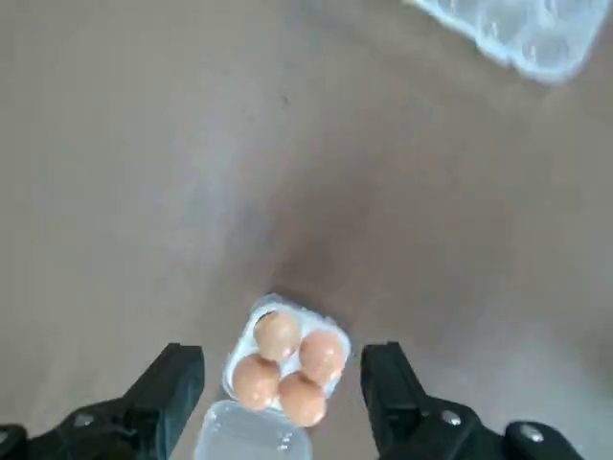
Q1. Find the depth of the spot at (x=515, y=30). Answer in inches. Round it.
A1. About 14 in.

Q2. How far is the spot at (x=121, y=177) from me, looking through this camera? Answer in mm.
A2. It's roughly 327 mm from the lens.

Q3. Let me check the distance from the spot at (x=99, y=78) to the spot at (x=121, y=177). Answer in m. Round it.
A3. My estimate is 0.08 m.

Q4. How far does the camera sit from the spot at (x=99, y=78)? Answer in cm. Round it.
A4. Close to 31 cm.

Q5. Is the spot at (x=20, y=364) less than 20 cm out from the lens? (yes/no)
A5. no

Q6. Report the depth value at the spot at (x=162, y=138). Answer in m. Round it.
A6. 0.33 m, roughly.

